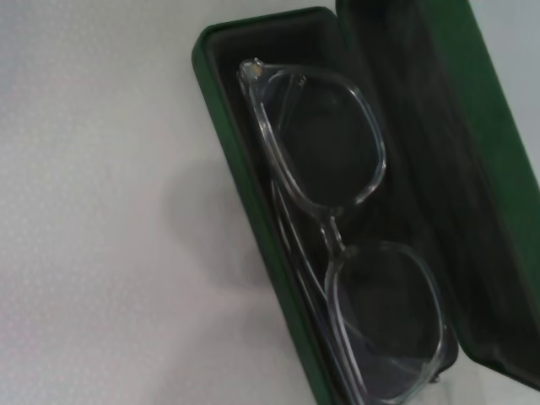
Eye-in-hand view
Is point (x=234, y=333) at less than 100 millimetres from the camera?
No.
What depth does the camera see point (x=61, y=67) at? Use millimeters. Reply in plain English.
Close to 185 millimetres.
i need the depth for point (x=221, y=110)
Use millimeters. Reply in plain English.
About 193 millimetres.
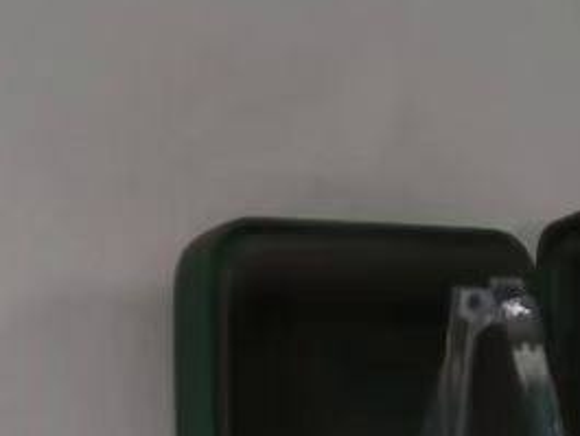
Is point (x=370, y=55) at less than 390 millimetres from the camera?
Yes.
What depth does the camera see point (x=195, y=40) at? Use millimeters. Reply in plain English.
Close to 237 millimetres.
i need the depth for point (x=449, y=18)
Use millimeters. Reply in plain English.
About 267 millimetres.
